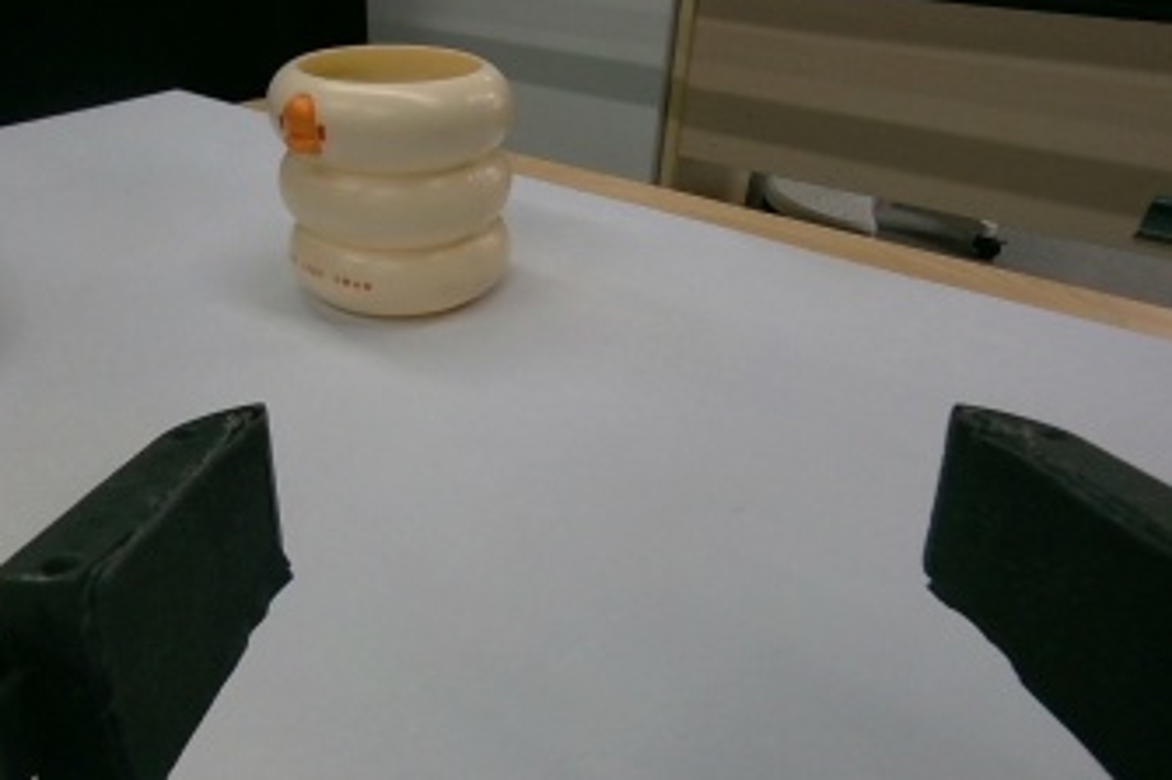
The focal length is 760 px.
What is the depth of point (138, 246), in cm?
39.2
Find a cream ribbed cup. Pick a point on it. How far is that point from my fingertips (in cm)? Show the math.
Where the fingertips would meet: at (592, 449), depth ≈ 11.2 cm
Cream ribbed cup: at (393, 180), depth ≈ 30.3 cm
Forward = object depth − fingertip depth = 30.3 − 11.2 = 19.1 cm
Right of the fingertips ≈ -6.4 cm
Down from the fingertips ≈ -9.4 cm
Distance = √(forward² + right² + down²) = √(19.1² + (-6.4)² + (-9.4)²) = 22.2 cm
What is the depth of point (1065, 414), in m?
0.298
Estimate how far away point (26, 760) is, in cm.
6.2
